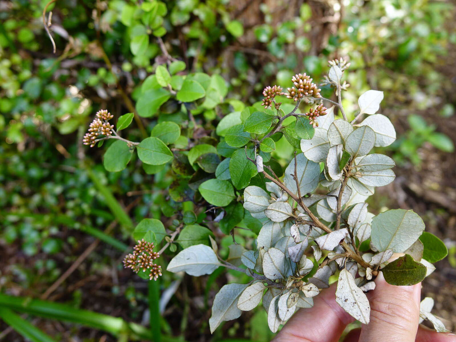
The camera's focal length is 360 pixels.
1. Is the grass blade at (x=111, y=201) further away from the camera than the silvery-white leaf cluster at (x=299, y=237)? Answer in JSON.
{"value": true}
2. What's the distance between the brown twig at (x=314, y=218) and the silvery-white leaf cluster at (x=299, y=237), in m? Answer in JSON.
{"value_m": 0.009}
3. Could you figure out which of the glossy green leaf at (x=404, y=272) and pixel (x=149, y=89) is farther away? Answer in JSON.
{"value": "pixel (x=149, y=89)"}
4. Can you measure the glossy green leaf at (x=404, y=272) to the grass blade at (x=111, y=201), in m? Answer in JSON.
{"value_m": 0.225}
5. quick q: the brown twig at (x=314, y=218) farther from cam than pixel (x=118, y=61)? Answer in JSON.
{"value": false}
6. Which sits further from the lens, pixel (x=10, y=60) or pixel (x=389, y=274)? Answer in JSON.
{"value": "pixel (x=10, y=60)"}
